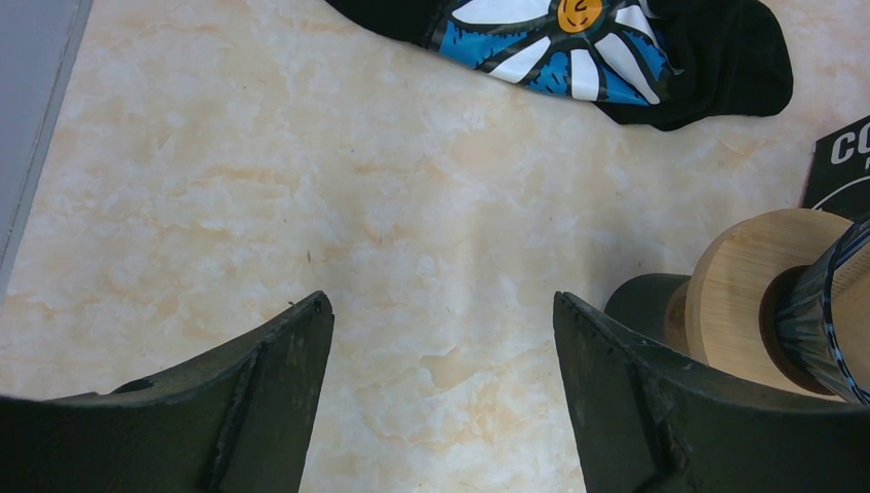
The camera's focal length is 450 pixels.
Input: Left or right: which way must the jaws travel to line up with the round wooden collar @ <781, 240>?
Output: right
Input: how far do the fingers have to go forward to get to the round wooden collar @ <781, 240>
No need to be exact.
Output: 6 centimeters
